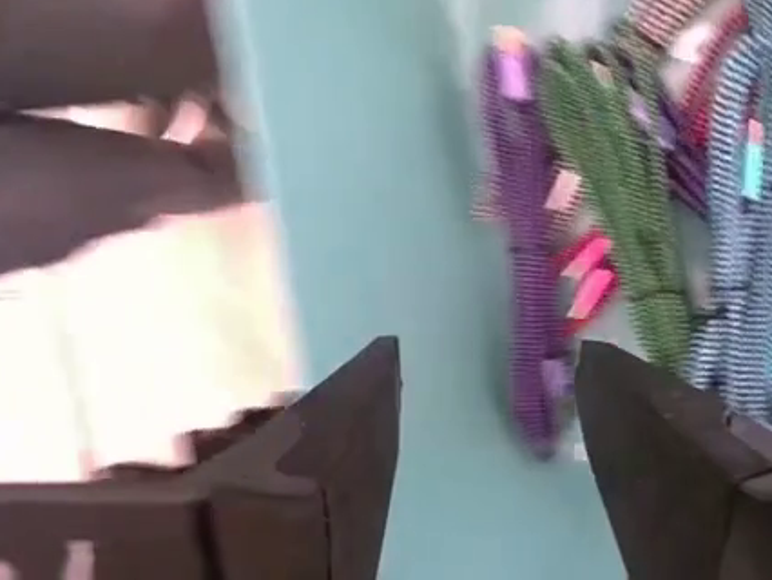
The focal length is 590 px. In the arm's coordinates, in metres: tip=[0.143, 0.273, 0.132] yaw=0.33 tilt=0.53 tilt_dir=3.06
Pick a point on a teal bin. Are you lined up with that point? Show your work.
Teal bin: pixel (356, 165)
Spot straight below the gripper: (631, 261)
Offset right in the picture: about -0.086 m
Offset up in the picture: about 0.035 m
Picture right, in the arm's axes = (cos(yaw), sin(yaw)) = (cos(0.33), sin(0.33)) = (0.946, 0.324)
Picture up, in the arm's axes = (-sin(yaw), cos(yaw)) = (-0.324, 0.946)
Move = offset right * picture right + offset up * picture up = -0.086 * (0.946, 0.324) + 0.035 * (-0.324, 0.946) = (-0.093, 0.005) m
Target = tip + move = (0.143, 0.273) + (-0.093, 0.005) = (0.050, 0.278) m
Distance to move = sqrt((-0.093)^2 + 0.005^2) = 0.093 m
Lined up (within 0.02 m)? 0.093 >= 0.02, so no
